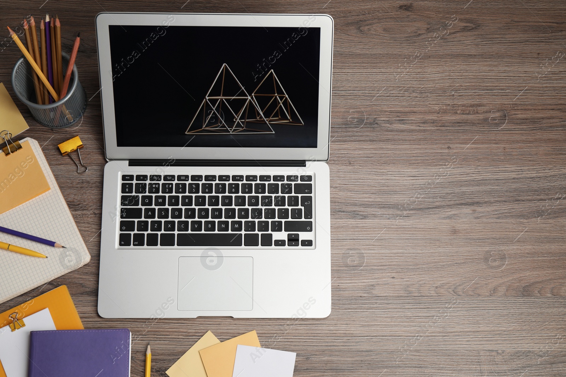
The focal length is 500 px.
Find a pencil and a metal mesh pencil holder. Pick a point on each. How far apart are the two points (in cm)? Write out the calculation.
Pencil: at (36, 57), depth ≈ 64.8 cm
Metal mesh pencil holder: at (53, 110), depth ≈ 65.8 cm
Difference in the image plane ≈ 6.8 cm
Depth difference = 65.8 - 64.8 = 1.0 cm
Distance = √(difference in the image plane² + depth difference²) = √(6.8² + 1.0²) = 6.9 cm
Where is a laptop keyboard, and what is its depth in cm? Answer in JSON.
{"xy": [217, 211], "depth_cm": 66.8}
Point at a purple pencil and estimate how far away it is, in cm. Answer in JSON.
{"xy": [48, 52], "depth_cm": 65.0}
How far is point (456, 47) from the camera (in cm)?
73.6
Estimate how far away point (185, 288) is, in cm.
64.9
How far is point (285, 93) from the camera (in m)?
0.660
